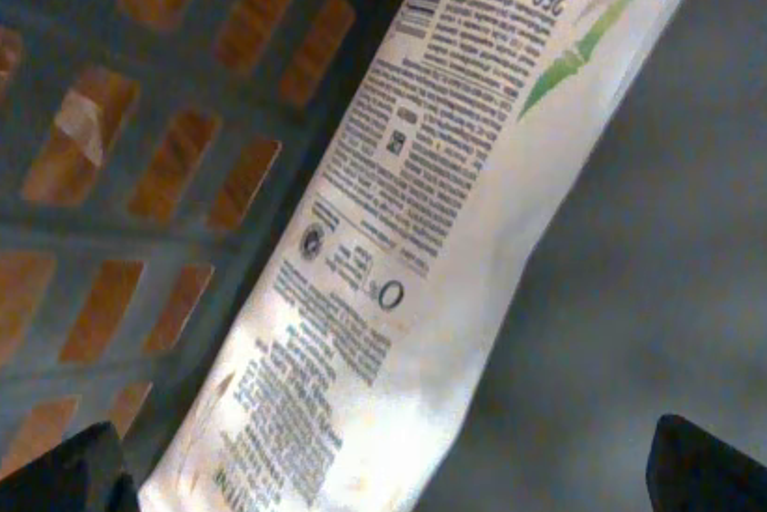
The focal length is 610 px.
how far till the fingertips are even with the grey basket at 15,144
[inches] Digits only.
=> 1.1
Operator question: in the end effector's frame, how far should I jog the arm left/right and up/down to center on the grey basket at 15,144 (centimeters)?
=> left by 6.3, up by 4.2
